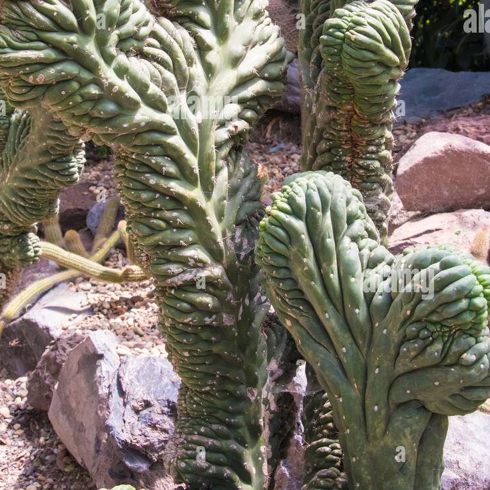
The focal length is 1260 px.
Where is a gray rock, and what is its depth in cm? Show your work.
Position in the image: (115, 413)
Edge pixels: (88, 337), (147, 487)
Size in the image = √((147 - 88)² + (487 - 337)²) = 161 px
Actual size ≈ 33.0 cm
Distance from the camera = focal length · actual size / size in the image = 1260 · 33.0 / 161 = 258.3 cm
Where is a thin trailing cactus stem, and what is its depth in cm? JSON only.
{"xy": [46, 286], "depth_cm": 332.1}
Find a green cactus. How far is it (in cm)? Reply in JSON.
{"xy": [168, 66], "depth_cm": 192.8}
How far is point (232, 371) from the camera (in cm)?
197.2
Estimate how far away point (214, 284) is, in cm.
194.8
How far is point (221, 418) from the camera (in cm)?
197.9
